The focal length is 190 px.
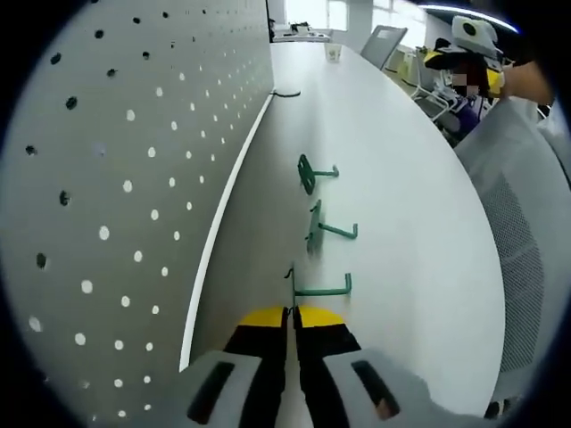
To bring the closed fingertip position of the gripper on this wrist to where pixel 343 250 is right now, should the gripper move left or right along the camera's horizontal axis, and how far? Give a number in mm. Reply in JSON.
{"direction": "right", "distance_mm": 48}

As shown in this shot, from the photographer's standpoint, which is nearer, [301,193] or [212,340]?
[212,340]

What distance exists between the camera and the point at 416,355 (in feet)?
0.318

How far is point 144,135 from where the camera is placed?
0.069 m

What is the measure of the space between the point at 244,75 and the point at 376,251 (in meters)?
0.245

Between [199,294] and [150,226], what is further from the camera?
[199,294]

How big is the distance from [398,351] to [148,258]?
18.7 centimetres

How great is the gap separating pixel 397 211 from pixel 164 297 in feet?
0.701

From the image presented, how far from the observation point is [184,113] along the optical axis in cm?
9.9

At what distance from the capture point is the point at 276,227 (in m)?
0.168

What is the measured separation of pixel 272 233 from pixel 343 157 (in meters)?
0.129

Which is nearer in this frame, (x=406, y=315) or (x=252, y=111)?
(x=406, y=315)

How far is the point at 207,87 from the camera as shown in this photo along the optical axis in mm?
115

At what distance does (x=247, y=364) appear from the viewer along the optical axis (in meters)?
0.050

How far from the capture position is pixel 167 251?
3.96 inches

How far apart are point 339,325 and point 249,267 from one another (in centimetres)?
9.3

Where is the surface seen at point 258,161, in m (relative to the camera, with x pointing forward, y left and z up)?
(0.215, 0.036, 0.067)

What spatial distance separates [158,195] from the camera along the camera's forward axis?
9.0 centimetres

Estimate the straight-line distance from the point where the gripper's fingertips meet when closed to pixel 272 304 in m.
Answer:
0.020

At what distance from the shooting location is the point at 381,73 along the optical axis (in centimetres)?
48.1

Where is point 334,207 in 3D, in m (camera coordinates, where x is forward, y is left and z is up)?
(0.176, -0.043, 0.011)

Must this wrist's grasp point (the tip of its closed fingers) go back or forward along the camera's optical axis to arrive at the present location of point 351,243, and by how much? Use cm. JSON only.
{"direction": "forward", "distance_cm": 3.1}

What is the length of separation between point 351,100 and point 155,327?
0.436 meters

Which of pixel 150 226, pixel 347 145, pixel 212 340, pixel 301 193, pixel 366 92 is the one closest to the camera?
pixel 150 226

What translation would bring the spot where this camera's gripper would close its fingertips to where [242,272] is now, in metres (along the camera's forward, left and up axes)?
(0.023, 0.035, 0.006)

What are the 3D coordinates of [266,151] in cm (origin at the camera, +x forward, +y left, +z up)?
(22.5, 2.8, 8.4)

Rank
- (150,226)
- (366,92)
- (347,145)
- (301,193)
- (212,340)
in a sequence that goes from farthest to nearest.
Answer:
1. (366,92)
2. (347,145)
3. (301,193)
4. (212,340)
5. (150,226)
